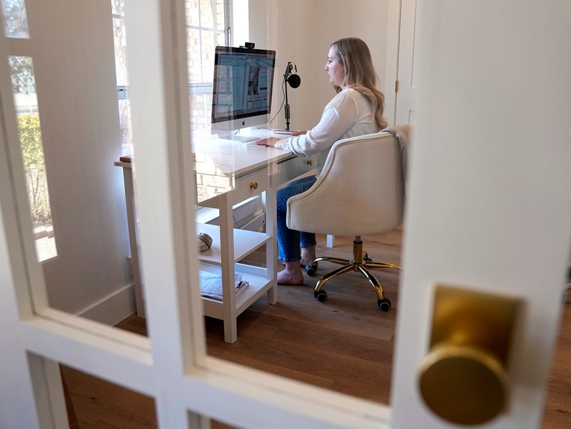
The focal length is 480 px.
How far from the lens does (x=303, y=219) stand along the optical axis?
2.33 metres

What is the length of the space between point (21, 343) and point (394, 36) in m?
3.63

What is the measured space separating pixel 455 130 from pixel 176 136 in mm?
219

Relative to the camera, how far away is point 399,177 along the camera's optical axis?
86.4 inches

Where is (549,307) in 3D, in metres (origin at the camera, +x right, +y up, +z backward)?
(0.16, -0.06, -0.29)

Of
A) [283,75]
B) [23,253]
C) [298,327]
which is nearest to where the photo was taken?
[23,253]

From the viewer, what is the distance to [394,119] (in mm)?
3837

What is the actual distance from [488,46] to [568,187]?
92 mm

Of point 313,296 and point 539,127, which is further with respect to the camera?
point 313,296

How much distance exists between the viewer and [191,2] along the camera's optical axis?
100 inches

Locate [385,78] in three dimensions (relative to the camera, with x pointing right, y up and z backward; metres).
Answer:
(0.79, 1.07, -3.77)

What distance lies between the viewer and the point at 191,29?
259 centimetres

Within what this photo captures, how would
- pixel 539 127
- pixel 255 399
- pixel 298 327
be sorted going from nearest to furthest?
pixel 539 127 → pixel 255 399 → pixel 298 327

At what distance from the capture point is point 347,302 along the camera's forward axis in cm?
245

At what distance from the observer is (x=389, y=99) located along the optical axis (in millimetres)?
3798

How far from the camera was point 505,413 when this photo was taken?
11.8 inches

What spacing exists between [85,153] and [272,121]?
4.68 feet

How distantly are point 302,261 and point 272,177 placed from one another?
28.5 inches

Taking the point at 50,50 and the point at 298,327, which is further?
the point at 298,327

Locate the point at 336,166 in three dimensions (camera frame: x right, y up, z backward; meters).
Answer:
(0.23, 0.21, -2.14)

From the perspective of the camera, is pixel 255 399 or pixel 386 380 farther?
pixel 386 380

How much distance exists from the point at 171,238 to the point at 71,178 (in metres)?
1.68

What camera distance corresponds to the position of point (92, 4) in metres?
1.90
